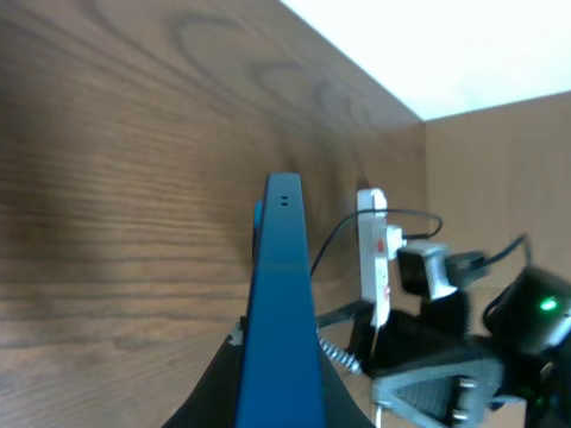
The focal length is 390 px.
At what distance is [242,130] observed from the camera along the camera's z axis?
377 millimetres

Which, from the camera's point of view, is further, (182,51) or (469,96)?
(469,96)

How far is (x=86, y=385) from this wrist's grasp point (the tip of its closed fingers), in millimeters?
198

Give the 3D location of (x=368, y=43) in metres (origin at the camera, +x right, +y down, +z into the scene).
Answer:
(0.122, -0.252, 0.572)

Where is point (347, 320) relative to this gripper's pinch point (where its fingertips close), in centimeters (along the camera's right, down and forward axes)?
(5.9, 6.1, 25.2)

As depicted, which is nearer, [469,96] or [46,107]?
[46,107]

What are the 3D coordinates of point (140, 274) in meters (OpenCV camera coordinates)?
(-0.103, 0.043, 0.271)

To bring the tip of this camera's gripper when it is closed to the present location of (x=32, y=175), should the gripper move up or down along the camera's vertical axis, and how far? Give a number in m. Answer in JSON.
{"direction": "up", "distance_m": 0.056}

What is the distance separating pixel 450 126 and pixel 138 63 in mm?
831

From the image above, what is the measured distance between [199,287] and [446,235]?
755 millimetres

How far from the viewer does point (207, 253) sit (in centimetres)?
32.7

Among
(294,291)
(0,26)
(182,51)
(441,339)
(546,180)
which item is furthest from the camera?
(546,180)

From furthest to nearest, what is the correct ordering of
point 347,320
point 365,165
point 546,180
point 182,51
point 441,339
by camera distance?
1. point 546,180
2. point 365,165
3. point 347,320
4. point 182,51
5. point 441,339

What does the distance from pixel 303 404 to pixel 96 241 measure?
225 millimetres

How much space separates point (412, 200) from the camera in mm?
855

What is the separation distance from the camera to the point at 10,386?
0.201m

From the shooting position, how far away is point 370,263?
1.903ft

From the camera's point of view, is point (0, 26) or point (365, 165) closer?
point (0, 26)

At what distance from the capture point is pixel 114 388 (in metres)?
0.250

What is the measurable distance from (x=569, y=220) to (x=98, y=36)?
2.899ft

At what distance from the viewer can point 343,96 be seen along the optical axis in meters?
0.588

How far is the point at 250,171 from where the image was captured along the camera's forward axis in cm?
38.4

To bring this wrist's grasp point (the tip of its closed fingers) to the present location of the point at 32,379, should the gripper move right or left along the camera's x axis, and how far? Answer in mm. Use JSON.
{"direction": "left", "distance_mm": 138}

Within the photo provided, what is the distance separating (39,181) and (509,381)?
1.240 ft

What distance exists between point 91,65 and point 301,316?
24.7 centimetres

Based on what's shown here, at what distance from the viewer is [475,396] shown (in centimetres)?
24.8

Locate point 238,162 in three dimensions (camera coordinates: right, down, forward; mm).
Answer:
(-45, -50, 370)
